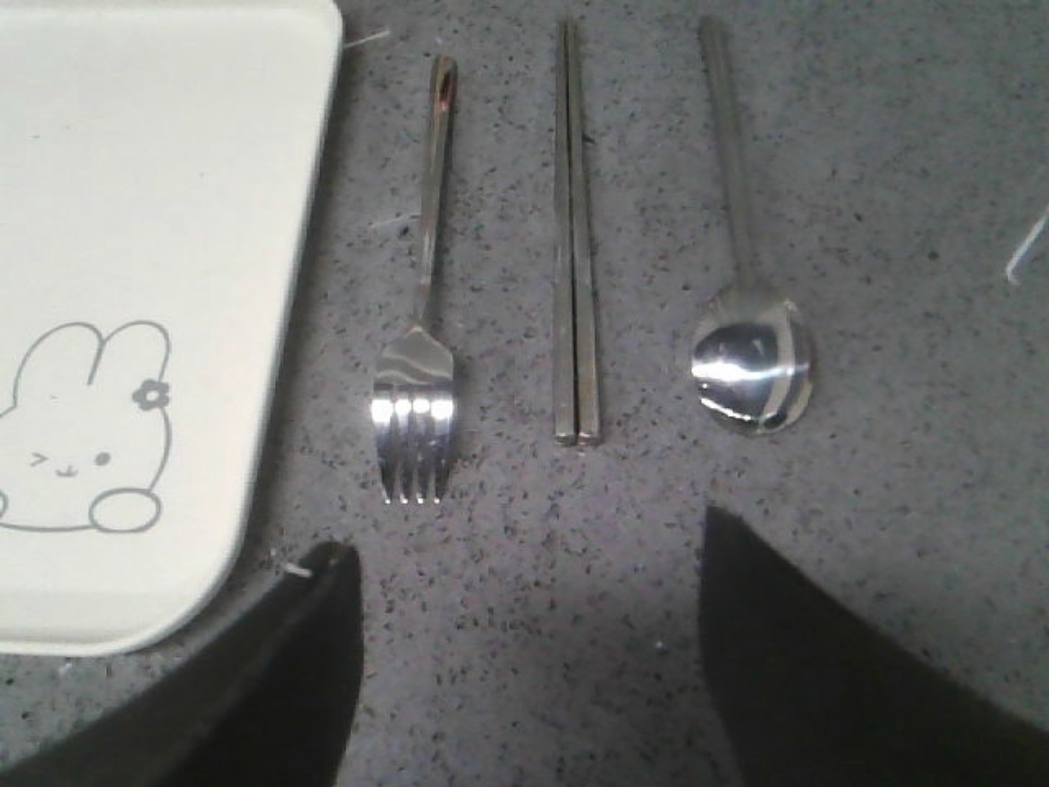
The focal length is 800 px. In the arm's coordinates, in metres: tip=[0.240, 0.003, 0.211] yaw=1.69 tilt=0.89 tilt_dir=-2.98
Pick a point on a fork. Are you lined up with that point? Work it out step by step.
Fork: pixel (413, 400)
Where the gripper would land if lowered vertically: (566, 707)
Gap right in the picture ≈ -0.043 m
Gap up in the picture ≈ 0.088 m
Picture right, in the arm's axes = (cos(yaw), sin(yaw)) = (cos(1.69), sin(1.69)) = (-0.119, 0.993)
Picture up, in the arm's axes = (-sin(yaw), cos(yaw)) = (-0.993, -0.119)
Move = gap right * picture right + gap up * picture up = -0.043 * (-0.119, 0.993) + 0.088 * (-0.993, -0.119) = (-0.082, -0.053) m
Target = tip + move = (0.240, 0.003) + (-0.082, -0.053) = (0.158, -0.050) m
Length of the move = sqrt((-0.082)^2 + (-0.053)^2) = 0.098 m
Lined up (within 0.02 m)? 0.098 >= 0.02, so no
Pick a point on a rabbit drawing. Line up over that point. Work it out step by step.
Rabbit drawing: pixel (86, 427)
Where the gripper would land if lowered vertically: (566, 707)
Gap right in the picture ≈ -0.143 m
Gap up in the picture ≈ 0.084 m
Picture right, in the arm's axes = (cos(yaw), sin(yaw)) = (cos(1.69), sin(1.69)) = (-0.119, 0.993)
Picture up, in the arm's axes = (-sin(yaw), cos(yaw)) = (-0.993, -0.119)
Move = gap right * picture right + gap up * picture up = -0.143 * (-0.119, 0.993) + 0.084 * (-0.993, -0.119) = (-0.066, -0.152) m
Target = tip + move = (0.240, 0.003) + (-0.066, -0.152) = (0.174, -0.149) m
Length of the move = sqrt((-0.066)^2 + (-0.152)^2) = 0.166 m
Lined up to begin with (within 0.02 m)? 0.166 >= 0.02, so no
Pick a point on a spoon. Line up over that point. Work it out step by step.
Spoon: pixel (751, 348)
Where the gripper would land if lowered vertically: (566, 707)
Gap right in the picture ≈ 0.063 m
Gap up in the picture ≈ 0.103 m
Picture right, in the arm's axes = (cos(yaw), sin(yaw)) = (cos(1.69), sin(1.69)) = (-0.119, 0.993)
Picture up, in the arm's axes = (-sin(yaw), cos(yaw)) = (-0.993, -0.119)
Move = gap right * picture right + gap up * picture up = 0.063 * (-0.119, 0.993) + 0.103 * (-0.993, -0.119) = (-0.110, 0.050) m
Target = tip + move = (0.240, 0.003) + (-0.110, 0.050) = (0.130, 0.053) m
Length of the move = sqrt((-0.110)^2 + 0.050^2) = 0.121 m
Lined up to begin with (within 0.02 m)? 0.121 >= 0.02, so no
